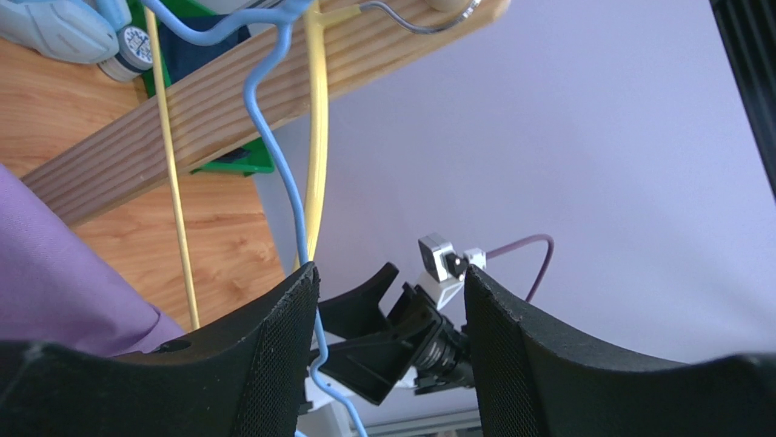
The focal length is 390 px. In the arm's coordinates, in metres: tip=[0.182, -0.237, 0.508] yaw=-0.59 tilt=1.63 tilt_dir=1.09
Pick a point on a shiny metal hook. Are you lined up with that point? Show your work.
Shiny metal hook: at (443, 28)
Where the gripper would land if lowered straight down: left of the picture
Gap right in the picture ≈ -0.042 m (as if seen from straight overhead; perspective puts the point's pixel right of the landing spot)
Gap up in the picture ≈ 0.096 m
Picture right, in the arm's axes = (cos(yaw), sin(yaw)) = (cos(-0.59), sin(-0.59)) = (0.831, -0.556)
Picture up, in the arm's axes = (-sin(yaw), cos(yaw)) = (0.556, 0.831)
Move = gap right * picture right + gap up * picture up = -0.042 * (0.831, -0.556) + 0.096 * (0.556, 0.831) = (0.018, 0.103) m
New position = tip + move = (0.182, -0.237) + (0.018, 0.103) = (0.200, -0.134) m
Distance to move = sqrt(0.018^2 + 0.103^2) = 0.105 m
Lined up (within 0.02 m)? 0.105 >= 0.02, so no
